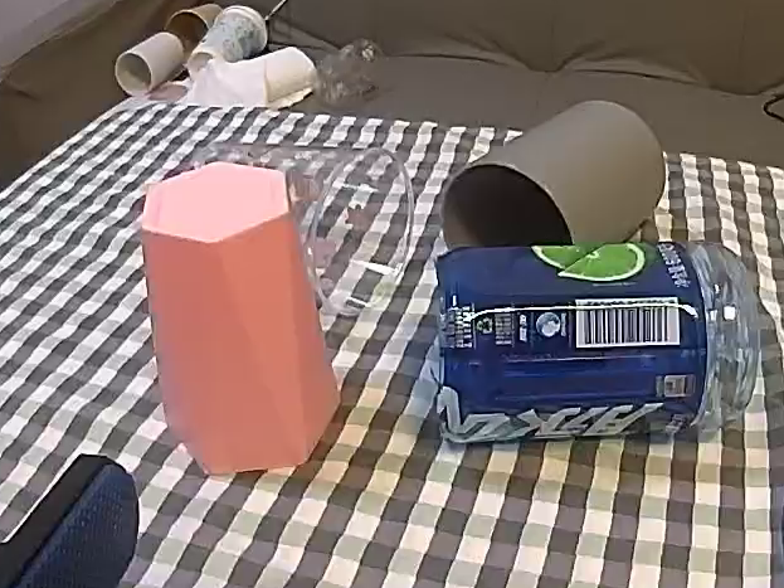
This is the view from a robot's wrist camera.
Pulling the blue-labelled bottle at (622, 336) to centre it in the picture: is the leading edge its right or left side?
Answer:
Left.
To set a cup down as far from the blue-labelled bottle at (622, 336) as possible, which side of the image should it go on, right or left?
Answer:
Left.
